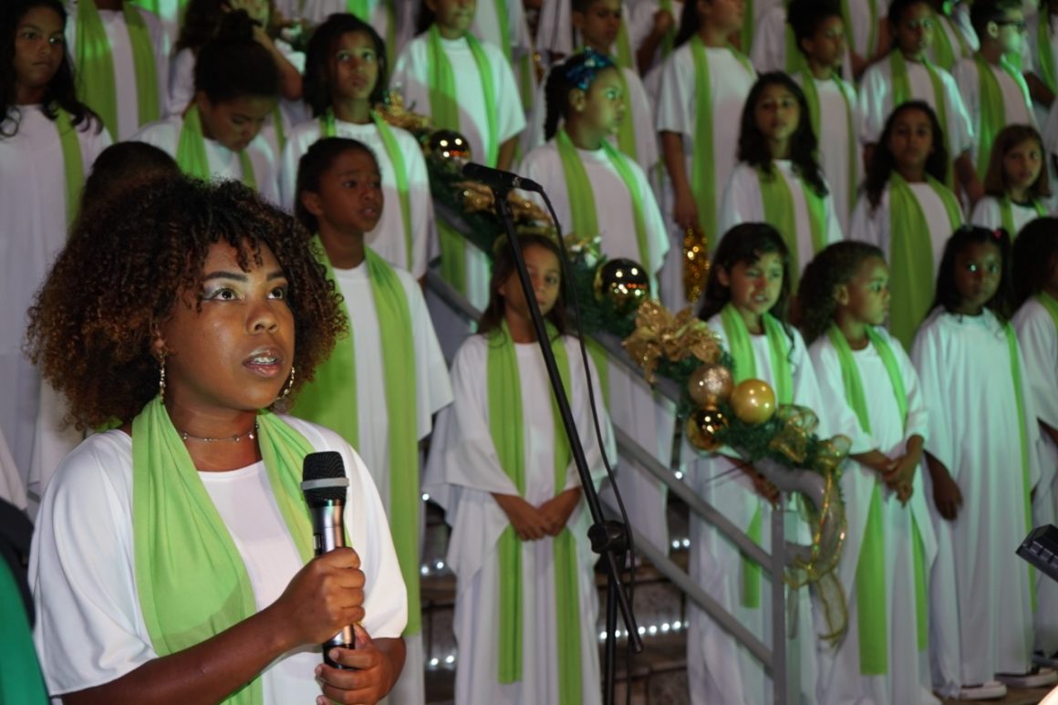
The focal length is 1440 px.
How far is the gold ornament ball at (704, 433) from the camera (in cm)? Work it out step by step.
Endpoints: (708, 408), (708, 452)
Actual span ≈ 16.0 cm
Apparent span = 452 - 408 = 44 px
Depth = focal length × actual span / apparent span = 1440 × 16.0 / 44 = 523.6 cm
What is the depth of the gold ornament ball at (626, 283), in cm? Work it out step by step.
Endpoints: (622, 258), (622, 316)
Actual span ≈ 21.9 cm
Apparent span = 316 - 258 = 58 px
Depth = focal length × actual span / apparent span = 1440 × 21.9 / 58 = 543.7 cm
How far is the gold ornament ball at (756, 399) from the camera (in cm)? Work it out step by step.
Endpoints: (729, 402), (776, 402)
Actual span ≈ 16.7 cm
Apparent span = 776 - 729 = 47 px
Depth = focal length × actual span / apparent span = 1440 × 16.7 / 47 = 511.7 cm
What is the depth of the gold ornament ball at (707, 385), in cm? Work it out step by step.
Endpoints: (687, 386), (733, 386)
Actual span ≈ 16.9 cm
Apparent span = 733 - 687 = 46 px
Depth = focal length × actual span / apparent span = 1440 × 16.9 / 46 = 529.0 cm
